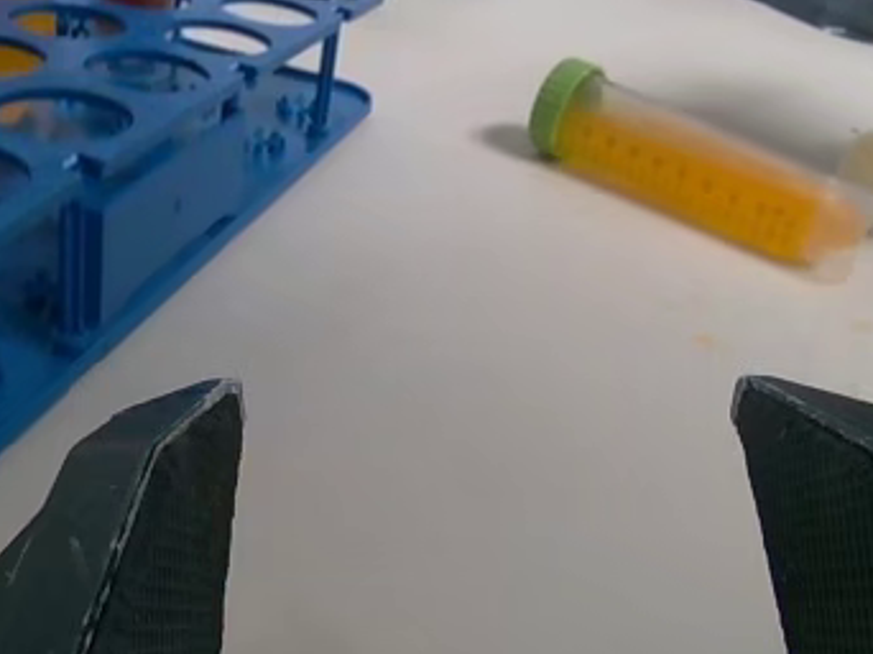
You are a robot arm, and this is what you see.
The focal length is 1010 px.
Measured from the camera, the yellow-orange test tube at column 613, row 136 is 33 cm away.
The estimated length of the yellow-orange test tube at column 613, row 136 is 11 cm.
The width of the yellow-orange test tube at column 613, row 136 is 3 cm.
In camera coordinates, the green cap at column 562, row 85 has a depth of 34 cm.
